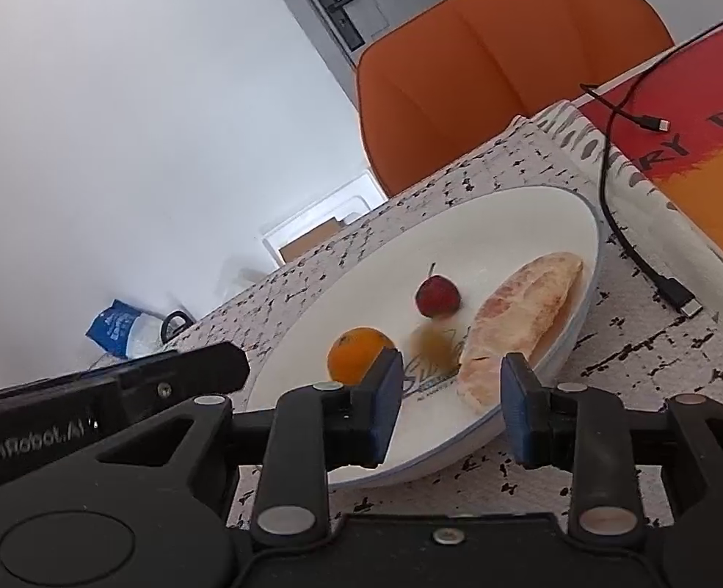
In this picture, how far from the camera is the spot at pixel (431, 102)?
740mm.
Could you check if the spot at pixel (611, 161) is closer to the camera than 500mm?
Yep.
If I'm looking through this camera, how far away is the spot at pixel (329, 200)?
1827mm.
Give me the range from the camera to the spot at pixel (456, 466).
217mm.
Say which is nearer to the lens: the spot at pixel (442, 420) or the spot at pixel (103, 317).
The spot at pixel (442, 420).
